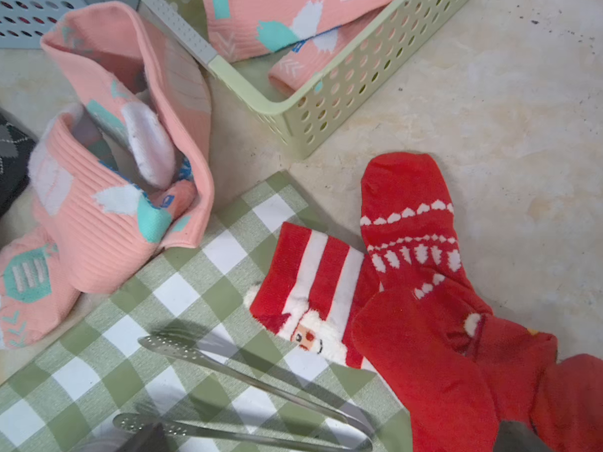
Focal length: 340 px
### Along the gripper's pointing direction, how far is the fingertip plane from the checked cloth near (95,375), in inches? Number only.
4.7

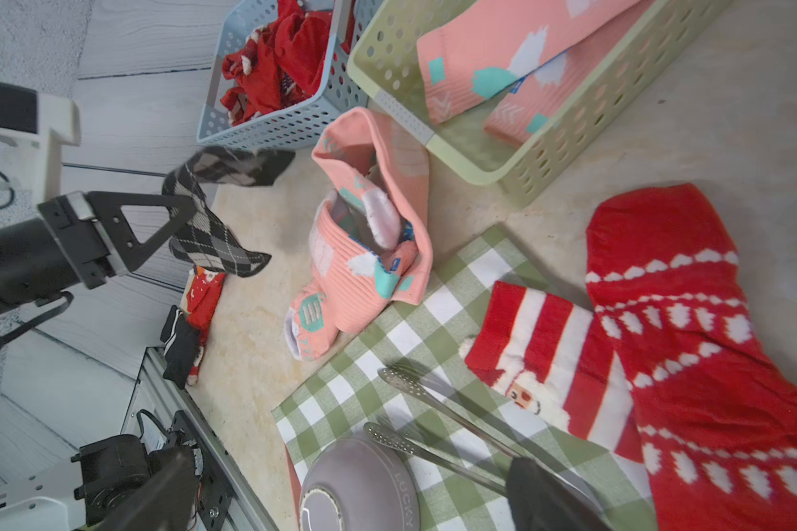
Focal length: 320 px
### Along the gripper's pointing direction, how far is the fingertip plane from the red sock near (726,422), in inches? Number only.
2.3

